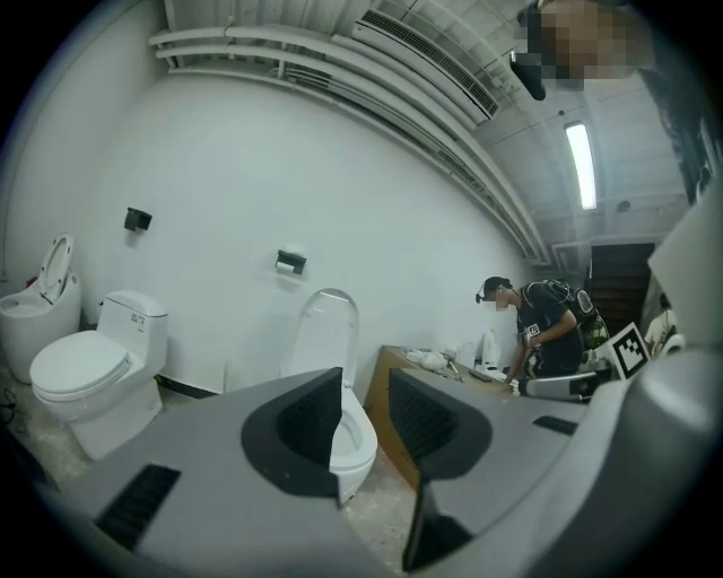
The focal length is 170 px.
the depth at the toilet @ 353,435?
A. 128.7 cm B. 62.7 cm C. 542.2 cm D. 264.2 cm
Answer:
B
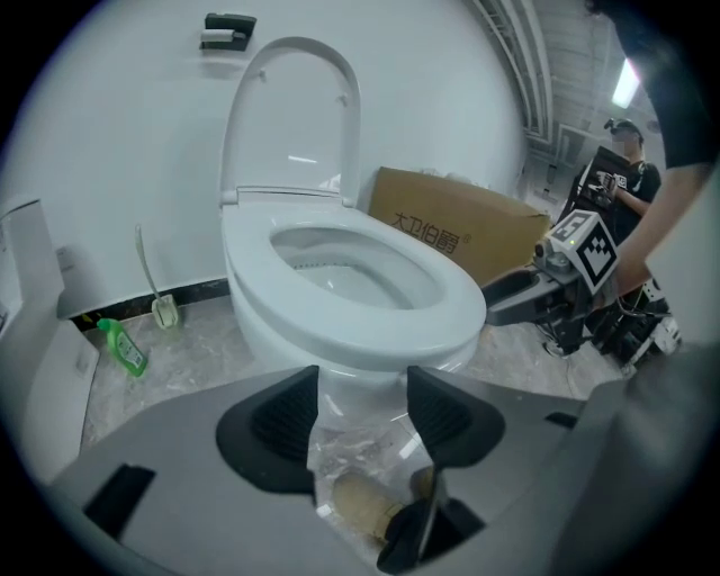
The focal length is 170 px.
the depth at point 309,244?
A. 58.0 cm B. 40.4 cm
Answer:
B
